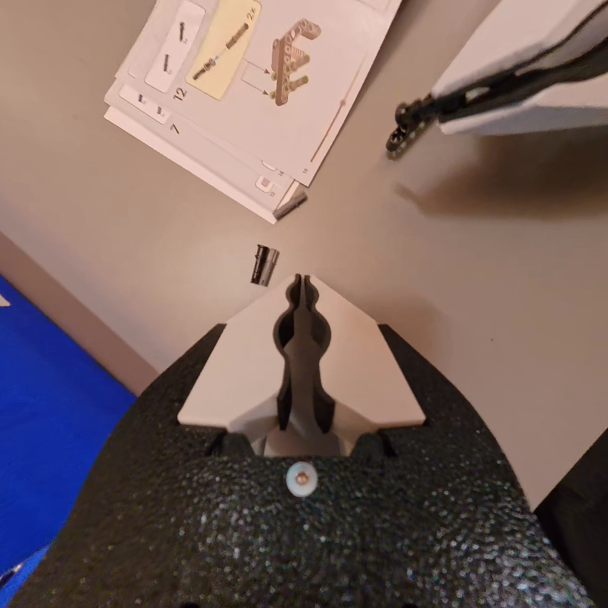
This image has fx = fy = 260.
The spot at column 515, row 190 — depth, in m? 0.155 m
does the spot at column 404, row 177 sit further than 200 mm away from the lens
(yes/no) No
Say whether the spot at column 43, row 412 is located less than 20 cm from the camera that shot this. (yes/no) Yes
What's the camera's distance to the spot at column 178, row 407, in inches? 2.6 in
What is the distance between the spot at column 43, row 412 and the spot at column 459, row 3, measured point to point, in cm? 31.1 cm
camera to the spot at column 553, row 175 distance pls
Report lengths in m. 0.154 m
